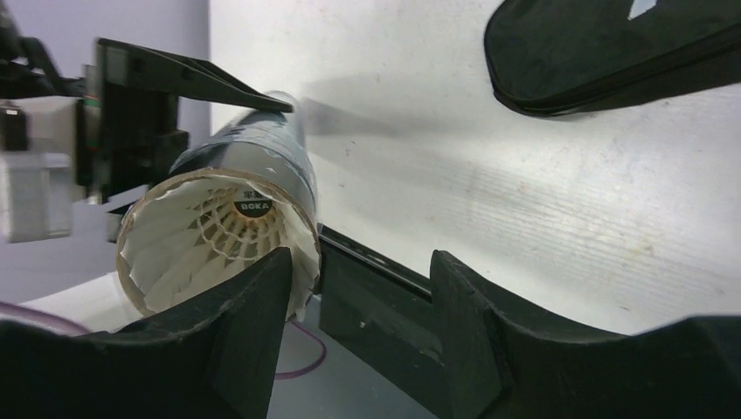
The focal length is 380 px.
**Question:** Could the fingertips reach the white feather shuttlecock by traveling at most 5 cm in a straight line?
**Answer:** No

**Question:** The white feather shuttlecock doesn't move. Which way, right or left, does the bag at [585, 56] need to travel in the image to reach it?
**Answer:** Left

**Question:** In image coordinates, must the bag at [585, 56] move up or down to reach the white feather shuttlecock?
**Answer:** Down

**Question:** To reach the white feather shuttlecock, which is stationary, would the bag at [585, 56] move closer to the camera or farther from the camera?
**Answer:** Closer

